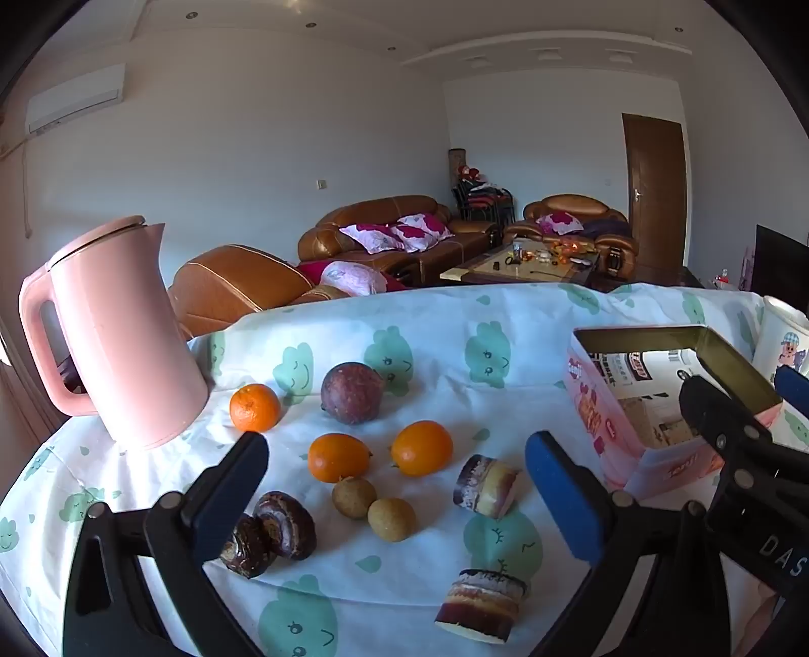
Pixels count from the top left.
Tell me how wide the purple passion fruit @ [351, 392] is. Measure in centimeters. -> 5 centimeters
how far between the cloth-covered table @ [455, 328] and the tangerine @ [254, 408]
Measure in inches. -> 7 inches
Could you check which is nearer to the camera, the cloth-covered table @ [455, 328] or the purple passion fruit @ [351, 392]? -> The purple passion fruit
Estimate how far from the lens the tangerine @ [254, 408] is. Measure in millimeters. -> 232 millimeters
